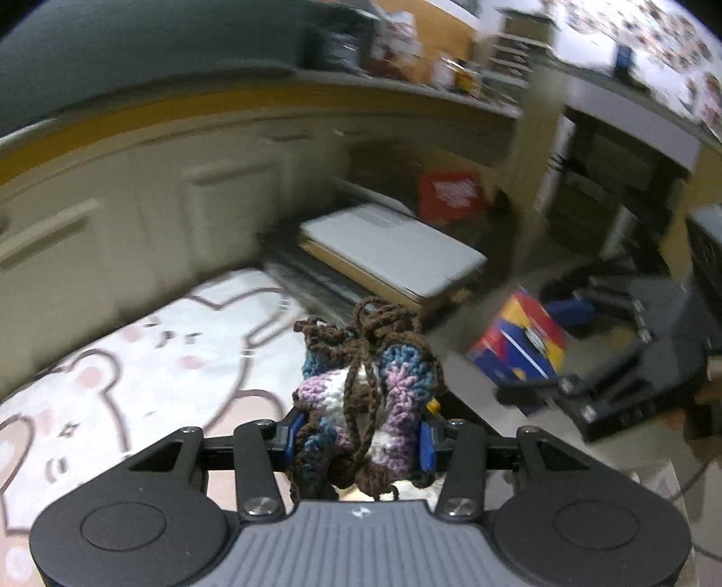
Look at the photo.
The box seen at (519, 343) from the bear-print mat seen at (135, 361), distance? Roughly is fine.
approx 50cm
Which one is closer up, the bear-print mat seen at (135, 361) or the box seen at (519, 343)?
The box, by the look of it.
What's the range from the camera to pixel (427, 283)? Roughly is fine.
It's roughly 44cm from the lens.
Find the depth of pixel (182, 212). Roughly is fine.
47cm, roughly.
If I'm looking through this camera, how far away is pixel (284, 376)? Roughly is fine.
Looks like 45cm.
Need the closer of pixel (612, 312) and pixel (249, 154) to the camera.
Looks like pixel (612, 312).
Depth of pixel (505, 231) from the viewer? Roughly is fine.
98cm from the camera.
